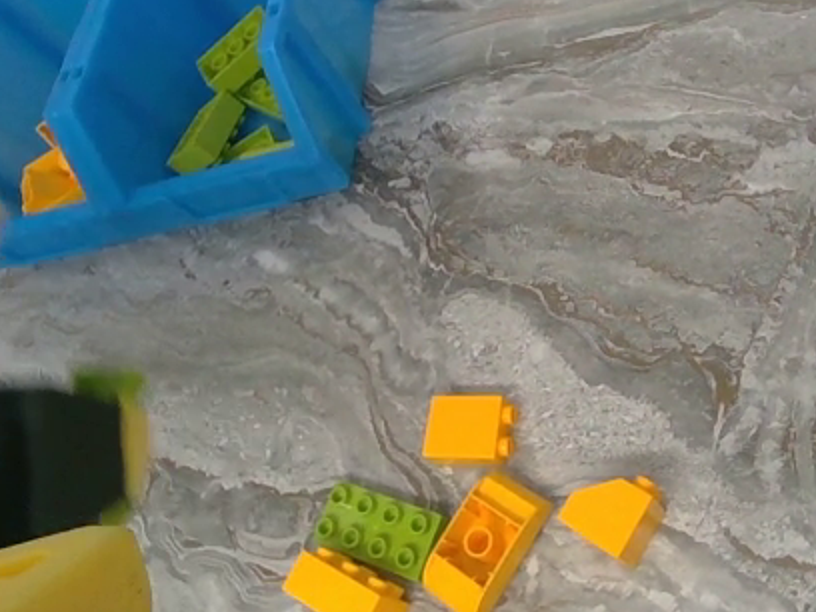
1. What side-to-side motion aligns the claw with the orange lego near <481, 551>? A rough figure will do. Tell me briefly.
Probably 18 mm left.
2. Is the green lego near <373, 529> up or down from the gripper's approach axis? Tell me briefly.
You'd move down.
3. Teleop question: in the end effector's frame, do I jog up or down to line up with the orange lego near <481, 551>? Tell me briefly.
It's down in the gripper's frame.
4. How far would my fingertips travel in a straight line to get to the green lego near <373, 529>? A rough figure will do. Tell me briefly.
307 mm away.
